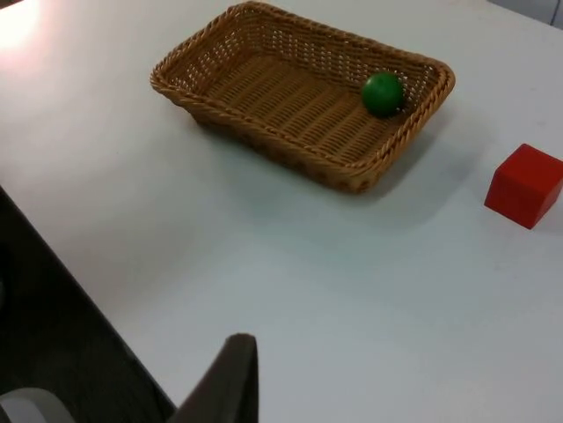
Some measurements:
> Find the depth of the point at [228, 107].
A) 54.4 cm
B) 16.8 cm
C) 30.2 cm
A) 54.4 cm
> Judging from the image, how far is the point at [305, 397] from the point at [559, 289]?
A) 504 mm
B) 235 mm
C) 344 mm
B) 235 mm
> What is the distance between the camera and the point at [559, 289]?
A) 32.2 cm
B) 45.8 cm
B) 45.8 cm
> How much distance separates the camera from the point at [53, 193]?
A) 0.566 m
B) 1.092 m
A) 0.566 m
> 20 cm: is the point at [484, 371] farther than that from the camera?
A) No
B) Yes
B) Yes
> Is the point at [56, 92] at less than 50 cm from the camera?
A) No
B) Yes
A) No
